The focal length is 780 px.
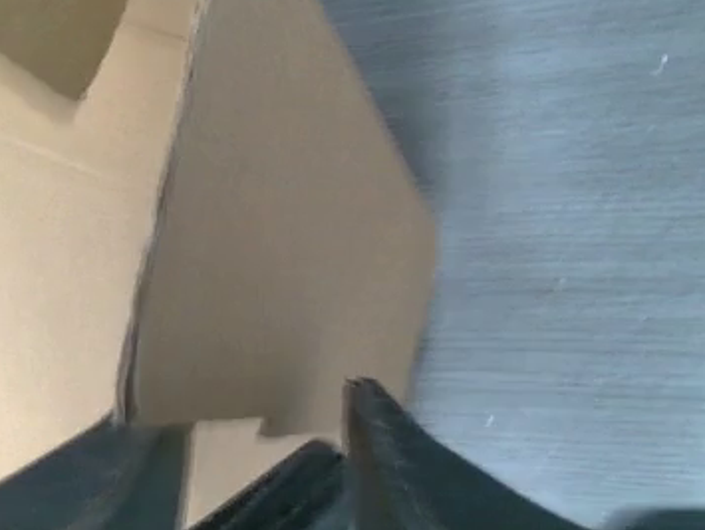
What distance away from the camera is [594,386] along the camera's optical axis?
9.55 inches

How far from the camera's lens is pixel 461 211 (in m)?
0.254

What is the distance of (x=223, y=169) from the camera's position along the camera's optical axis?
0.134 m

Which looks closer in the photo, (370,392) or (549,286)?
(370,392)

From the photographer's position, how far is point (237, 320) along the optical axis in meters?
0.145

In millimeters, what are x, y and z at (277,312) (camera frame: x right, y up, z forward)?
(-16, -10, 160)

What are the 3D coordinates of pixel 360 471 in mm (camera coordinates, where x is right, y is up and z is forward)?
(1, -32, 121)

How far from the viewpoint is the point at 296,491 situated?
0.560ft

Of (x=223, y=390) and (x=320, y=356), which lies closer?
(x=223, y=390)

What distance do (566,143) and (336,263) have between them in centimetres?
9.7

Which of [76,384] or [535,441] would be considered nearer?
[535,441]

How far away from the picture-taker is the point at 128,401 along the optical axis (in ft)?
0.381

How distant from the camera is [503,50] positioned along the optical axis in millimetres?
250

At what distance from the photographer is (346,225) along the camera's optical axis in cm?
18.9

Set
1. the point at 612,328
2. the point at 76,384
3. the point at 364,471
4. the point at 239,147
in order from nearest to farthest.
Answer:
the point at 364,471
the point at 239,147
the point at 612,328
the point at 76,384

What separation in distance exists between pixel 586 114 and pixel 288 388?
132 mm

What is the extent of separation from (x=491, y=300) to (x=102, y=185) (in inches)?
5.84

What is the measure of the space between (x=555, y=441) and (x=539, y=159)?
8.7cm

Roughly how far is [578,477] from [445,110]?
12.2 cm

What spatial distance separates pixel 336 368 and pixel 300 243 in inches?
1.71

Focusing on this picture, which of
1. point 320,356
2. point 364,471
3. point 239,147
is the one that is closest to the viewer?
point 364,471

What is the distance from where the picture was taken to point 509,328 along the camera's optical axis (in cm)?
25.0

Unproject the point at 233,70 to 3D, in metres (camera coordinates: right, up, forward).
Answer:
(-0.021, 0.033, 0.134)
